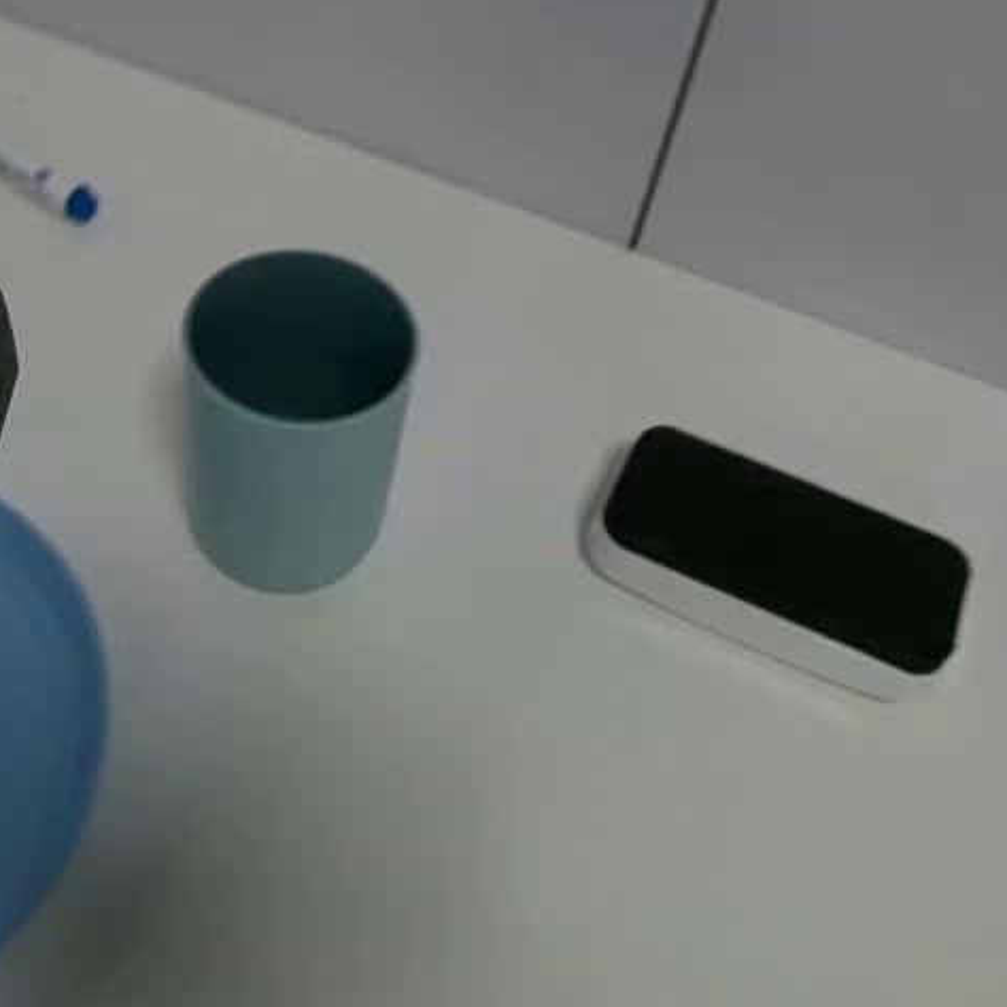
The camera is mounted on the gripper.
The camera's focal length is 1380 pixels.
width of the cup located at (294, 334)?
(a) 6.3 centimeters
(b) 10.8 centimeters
a
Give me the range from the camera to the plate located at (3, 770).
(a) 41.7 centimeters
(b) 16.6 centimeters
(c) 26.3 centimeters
a
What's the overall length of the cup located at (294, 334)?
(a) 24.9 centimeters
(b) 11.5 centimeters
b
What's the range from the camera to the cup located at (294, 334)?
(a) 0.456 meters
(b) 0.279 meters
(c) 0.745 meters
a
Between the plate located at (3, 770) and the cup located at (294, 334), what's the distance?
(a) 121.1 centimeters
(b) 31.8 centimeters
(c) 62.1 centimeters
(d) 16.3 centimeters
d
